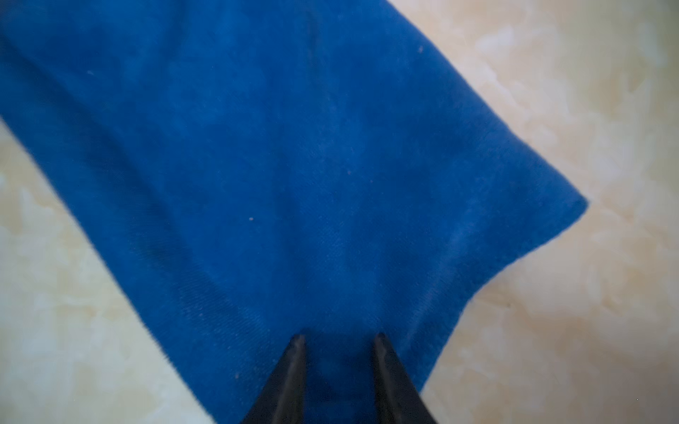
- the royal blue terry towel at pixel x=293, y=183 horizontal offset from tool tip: left: 1.9 cm
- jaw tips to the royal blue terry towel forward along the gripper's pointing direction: 4.1 cm
